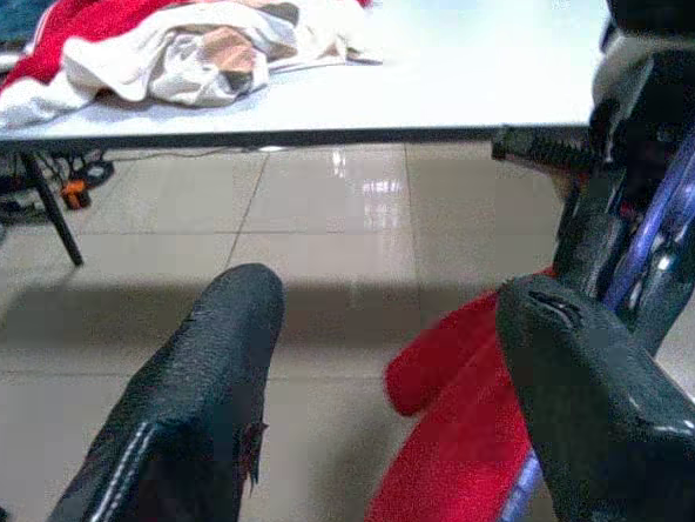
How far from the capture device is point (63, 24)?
0.542m

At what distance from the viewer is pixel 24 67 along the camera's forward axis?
0.474 metres

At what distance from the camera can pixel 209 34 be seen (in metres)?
0.477

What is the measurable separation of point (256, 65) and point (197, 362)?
20.47 inches

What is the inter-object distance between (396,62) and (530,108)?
7.23 inches

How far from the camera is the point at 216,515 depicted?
0.067m

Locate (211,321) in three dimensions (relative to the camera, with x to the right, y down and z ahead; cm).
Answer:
(-2.1, 0.9, 7.4)

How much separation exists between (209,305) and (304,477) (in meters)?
0.896

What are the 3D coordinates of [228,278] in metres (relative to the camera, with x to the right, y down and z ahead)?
(-0.023, 0.003, 0.092)

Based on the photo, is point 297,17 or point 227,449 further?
point 297,17

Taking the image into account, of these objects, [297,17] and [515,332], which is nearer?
[515,332]

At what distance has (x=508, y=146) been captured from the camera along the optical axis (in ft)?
0.601

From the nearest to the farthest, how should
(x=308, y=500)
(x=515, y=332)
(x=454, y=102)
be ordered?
1. (x=515, y=332)
2. (x=454, y=102)
3. (x=308, y=500)

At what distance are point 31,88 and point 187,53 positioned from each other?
15.1 cm

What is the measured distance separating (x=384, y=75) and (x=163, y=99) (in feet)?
0.769

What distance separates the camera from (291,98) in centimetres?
49.3

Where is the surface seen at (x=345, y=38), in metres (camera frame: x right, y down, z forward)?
(-0.002, -0.272, 0.579)

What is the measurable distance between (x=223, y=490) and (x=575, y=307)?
0.061 metres

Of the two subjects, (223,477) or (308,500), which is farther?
(308,500)

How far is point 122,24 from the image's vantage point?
53.8cm

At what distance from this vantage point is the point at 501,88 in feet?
1.550

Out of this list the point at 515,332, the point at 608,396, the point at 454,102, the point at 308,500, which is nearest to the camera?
the point at 608,396

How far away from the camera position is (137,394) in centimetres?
6.1
